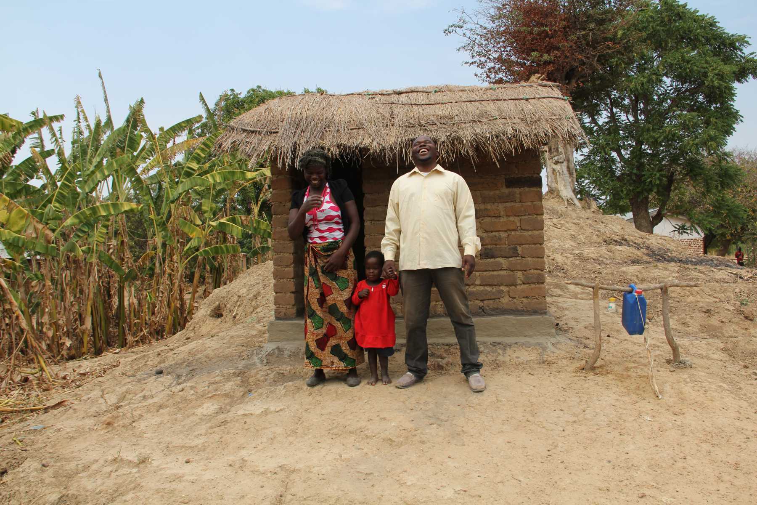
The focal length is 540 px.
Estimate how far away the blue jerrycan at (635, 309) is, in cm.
365.6
